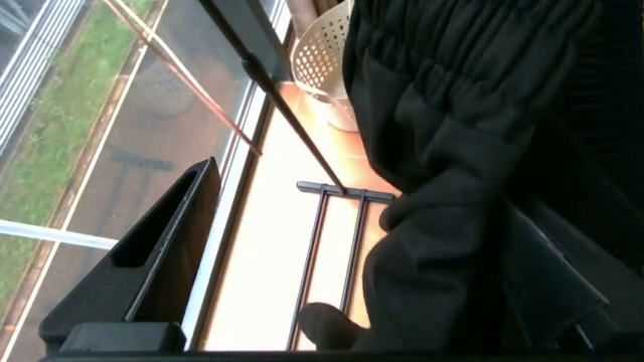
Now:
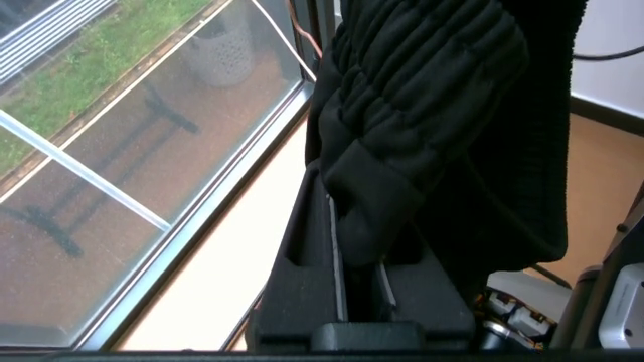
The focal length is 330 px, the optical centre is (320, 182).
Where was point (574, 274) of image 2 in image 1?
hidden
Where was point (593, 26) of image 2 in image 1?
out of view
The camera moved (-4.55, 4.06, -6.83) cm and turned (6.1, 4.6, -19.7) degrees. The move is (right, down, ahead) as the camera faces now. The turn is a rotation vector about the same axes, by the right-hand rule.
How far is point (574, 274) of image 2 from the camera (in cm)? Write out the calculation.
In image 1: hidden, so can't triangulate
Depth ≈ 112.7 cm
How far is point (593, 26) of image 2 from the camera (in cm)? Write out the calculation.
In image 1: out of view, so can't triangulate
Depth ≈ 125.3 cm
